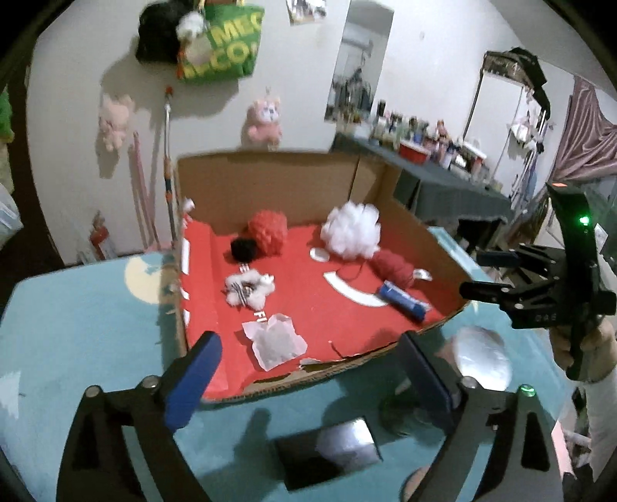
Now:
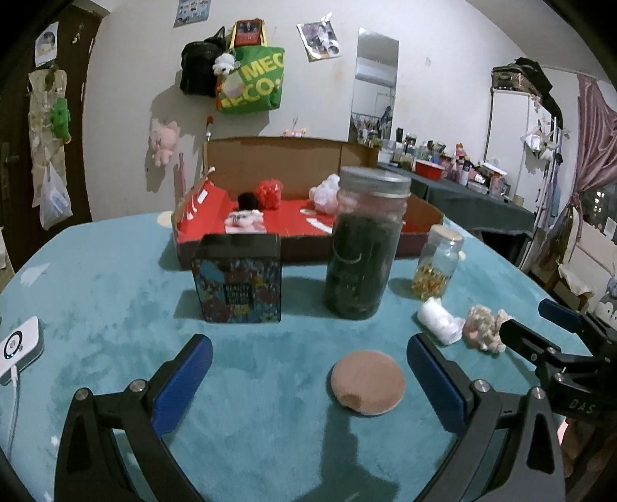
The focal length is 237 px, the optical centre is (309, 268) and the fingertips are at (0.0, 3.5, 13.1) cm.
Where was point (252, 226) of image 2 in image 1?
[267, 308]
